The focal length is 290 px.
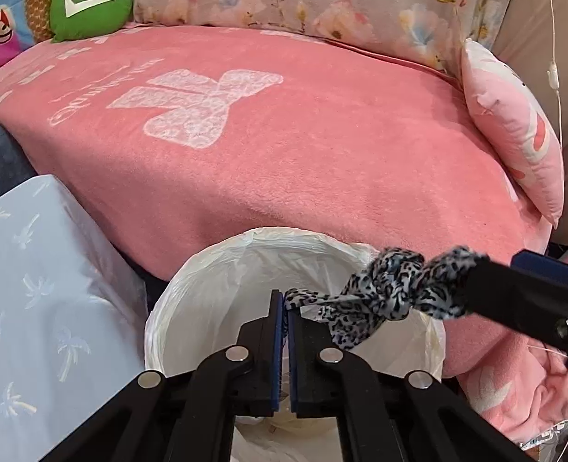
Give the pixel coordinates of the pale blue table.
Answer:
(18, 294)

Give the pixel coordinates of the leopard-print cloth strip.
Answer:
(382, 289)

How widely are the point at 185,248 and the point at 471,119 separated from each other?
62.9 centimetres

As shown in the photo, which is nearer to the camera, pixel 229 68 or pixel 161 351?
pixel 161 351

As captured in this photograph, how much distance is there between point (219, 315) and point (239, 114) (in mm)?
264

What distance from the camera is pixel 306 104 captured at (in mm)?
413

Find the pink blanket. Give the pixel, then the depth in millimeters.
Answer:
(281,154), 323 millimeters

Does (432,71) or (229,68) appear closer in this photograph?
(229,68)

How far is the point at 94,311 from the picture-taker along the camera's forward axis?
0.699 feet

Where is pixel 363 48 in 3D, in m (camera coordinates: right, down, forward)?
(0.233, -0.534, 0.689)

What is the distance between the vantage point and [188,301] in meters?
0.237

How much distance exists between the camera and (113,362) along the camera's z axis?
18.8 cm

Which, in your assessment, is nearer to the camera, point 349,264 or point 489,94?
point 349,264

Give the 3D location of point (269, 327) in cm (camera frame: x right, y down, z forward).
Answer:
(-0.5, 3.3, 9.5)

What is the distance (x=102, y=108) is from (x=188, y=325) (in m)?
0.349

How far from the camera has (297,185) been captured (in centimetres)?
29.3

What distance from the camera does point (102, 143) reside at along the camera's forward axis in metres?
0.305

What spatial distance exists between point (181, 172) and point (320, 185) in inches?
6.00

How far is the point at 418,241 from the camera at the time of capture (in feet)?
0.888

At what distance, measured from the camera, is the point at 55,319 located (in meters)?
0.195
